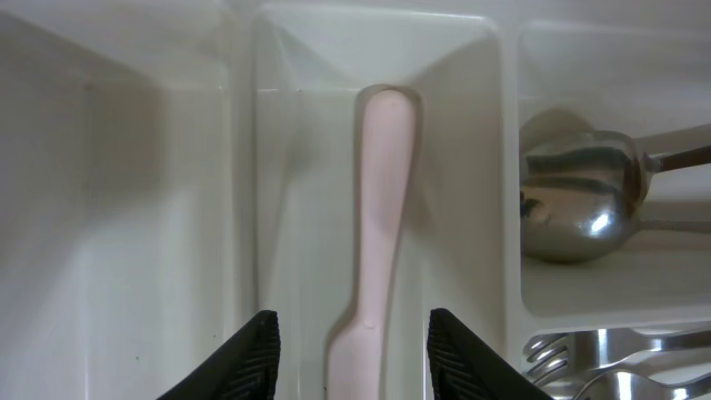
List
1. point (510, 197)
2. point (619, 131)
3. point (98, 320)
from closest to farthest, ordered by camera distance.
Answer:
point (510, 197), point (98, 320), point (619, 131)

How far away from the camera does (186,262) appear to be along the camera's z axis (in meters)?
0.142

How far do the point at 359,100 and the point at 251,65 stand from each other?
46 millimetres

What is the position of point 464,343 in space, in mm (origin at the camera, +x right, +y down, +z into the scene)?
(22, 29, 72)

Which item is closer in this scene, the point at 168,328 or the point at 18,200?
the point at 18,200

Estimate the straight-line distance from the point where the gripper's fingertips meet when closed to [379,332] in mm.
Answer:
63

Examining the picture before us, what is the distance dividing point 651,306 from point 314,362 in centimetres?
12.8

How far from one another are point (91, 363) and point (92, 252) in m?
0.043

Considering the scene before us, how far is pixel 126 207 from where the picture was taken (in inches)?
5.48

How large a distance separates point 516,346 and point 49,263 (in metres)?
0.165

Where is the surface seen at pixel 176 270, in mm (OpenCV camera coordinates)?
(-71, 27, 142)

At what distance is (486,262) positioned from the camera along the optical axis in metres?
0.123

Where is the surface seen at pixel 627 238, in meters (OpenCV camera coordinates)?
(0.121, 0.017, 0.160)

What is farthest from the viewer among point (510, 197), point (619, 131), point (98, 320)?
point (619, 131)

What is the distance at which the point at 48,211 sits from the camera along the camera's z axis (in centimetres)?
12.9

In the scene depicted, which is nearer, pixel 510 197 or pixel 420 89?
pixel 510 197

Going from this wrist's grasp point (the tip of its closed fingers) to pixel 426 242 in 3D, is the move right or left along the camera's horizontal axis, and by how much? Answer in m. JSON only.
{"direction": "right", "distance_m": 0.030}

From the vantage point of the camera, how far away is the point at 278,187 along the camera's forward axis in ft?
0.487

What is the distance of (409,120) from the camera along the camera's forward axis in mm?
155

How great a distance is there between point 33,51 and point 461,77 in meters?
0.140

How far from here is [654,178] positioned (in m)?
0.166

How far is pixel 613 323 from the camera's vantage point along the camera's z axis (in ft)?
0.394

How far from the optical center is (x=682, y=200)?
170 mm

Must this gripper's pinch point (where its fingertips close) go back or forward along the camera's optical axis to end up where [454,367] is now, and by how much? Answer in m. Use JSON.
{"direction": "back", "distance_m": 0.023}

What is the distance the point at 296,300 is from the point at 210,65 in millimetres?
96

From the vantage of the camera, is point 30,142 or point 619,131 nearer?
point 30,142

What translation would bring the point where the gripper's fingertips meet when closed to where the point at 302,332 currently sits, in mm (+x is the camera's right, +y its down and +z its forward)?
(-21, 21, 53)
